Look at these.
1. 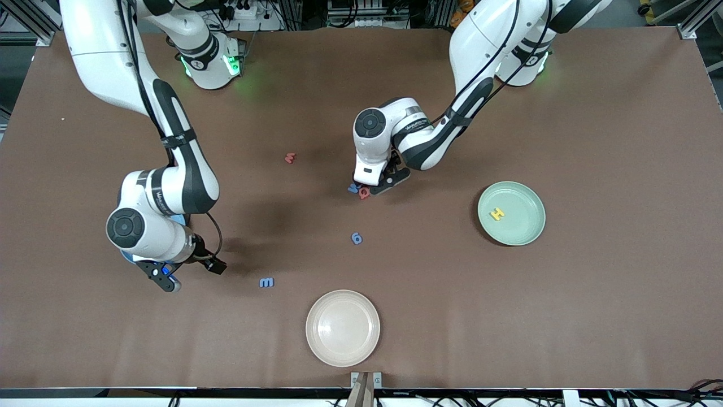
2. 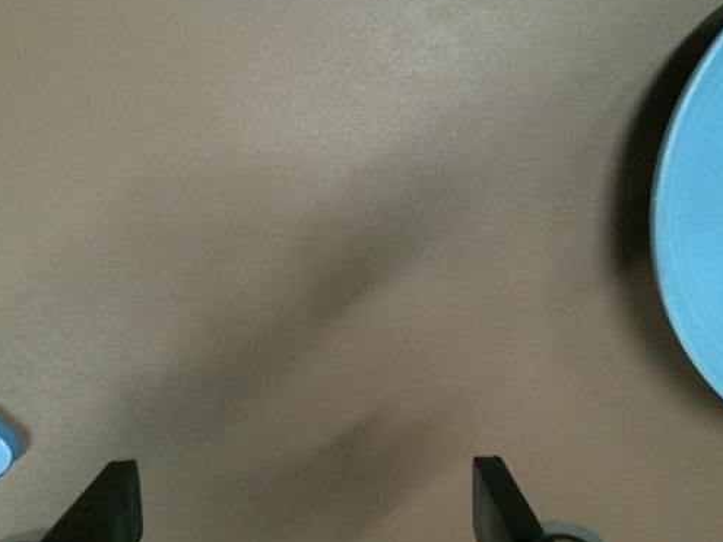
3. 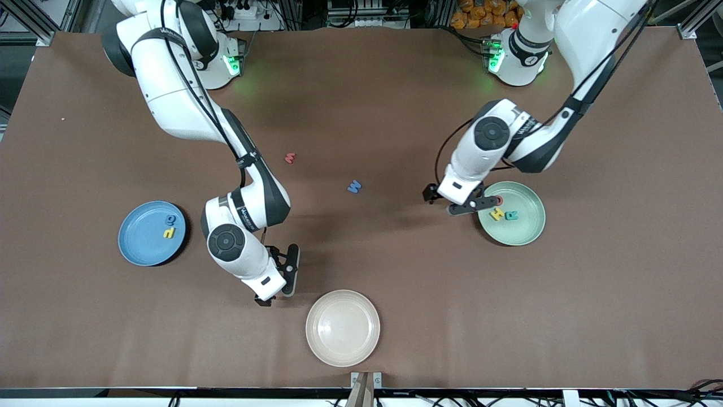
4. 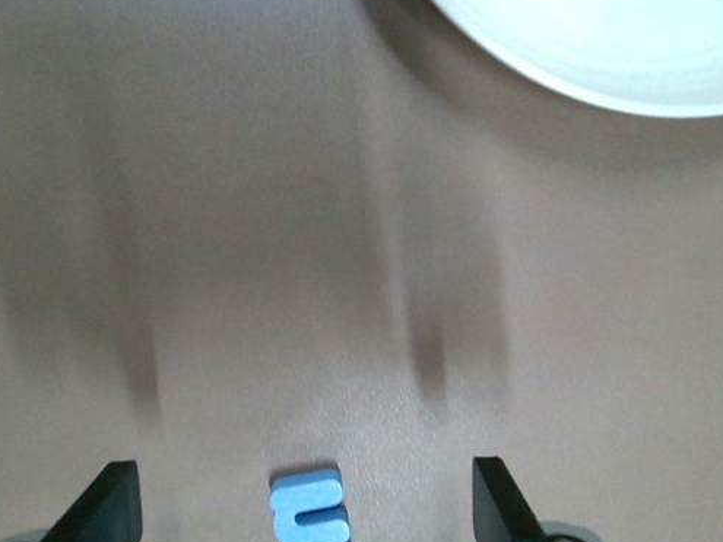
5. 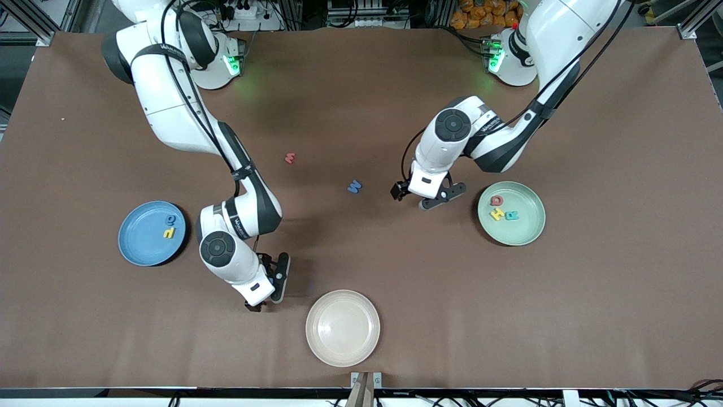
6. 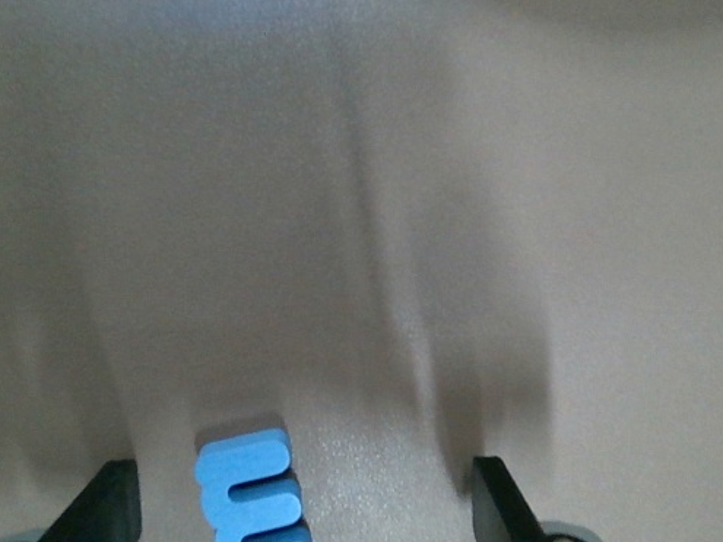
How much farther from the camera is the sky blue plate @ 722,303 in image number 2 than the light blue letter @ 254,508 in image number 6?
8 centimeters
